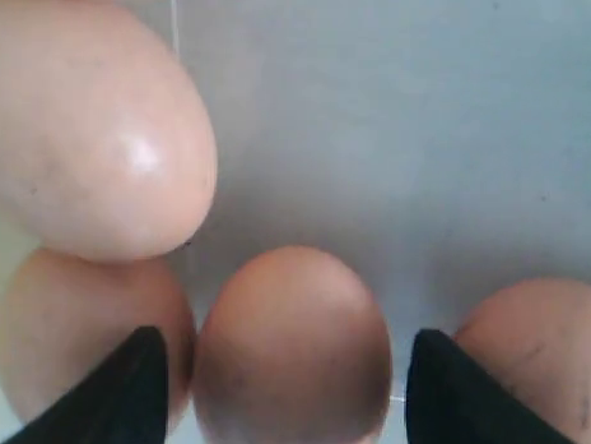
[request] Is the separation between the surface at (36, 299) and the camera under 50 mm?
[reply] No
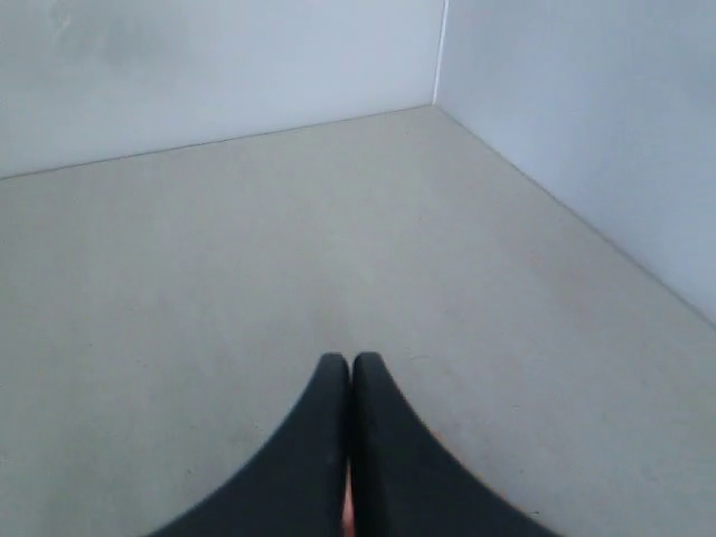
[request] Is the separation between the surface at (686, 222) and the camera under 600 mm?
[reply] Yes
